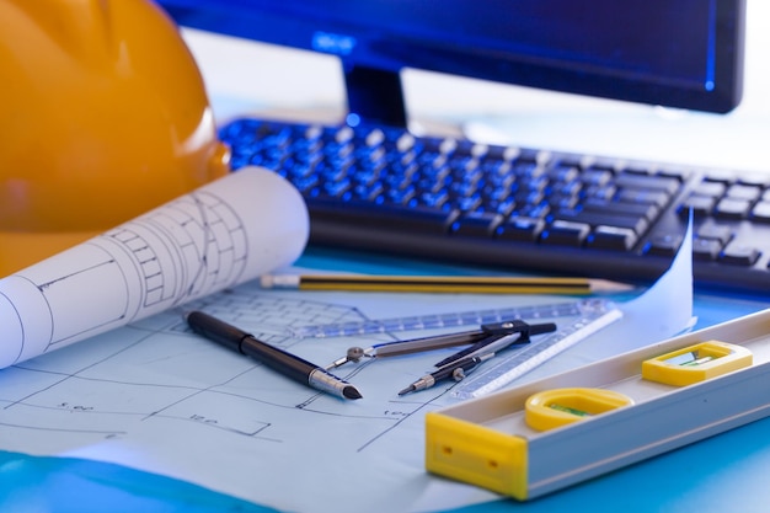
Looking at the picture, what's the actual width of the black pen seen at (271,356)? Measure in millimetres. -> 9 millimetres
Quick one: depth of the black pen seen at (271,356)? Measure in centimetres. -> 78.3 centimetres
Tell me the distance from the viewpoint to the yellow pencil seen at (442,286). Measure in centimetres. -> 87.9 centimetres
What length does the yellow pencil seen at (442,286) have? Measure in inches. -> 7.1 inches
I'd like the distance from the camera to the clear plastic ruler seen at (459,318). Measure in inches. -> 32.9 inches
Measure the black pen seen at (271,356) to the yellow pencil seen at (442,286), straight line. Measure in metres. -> 0.127 metres
